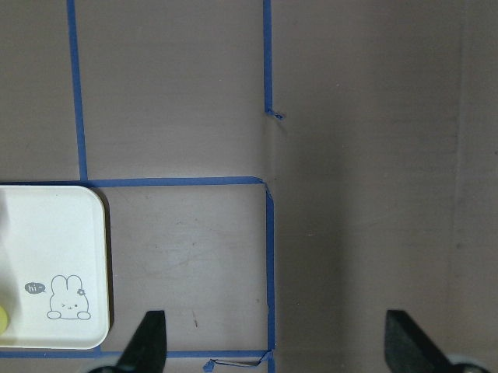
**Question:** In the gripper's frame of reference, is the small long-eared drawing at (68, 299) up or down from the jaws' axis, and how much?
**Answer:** Down 12.9 centimeters.

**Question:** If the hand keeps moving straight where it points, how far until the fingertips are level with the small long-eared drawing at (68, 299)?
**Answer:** ~31.0 centimeters.

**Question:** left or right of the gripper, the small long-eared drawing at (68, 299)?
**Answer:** Left.

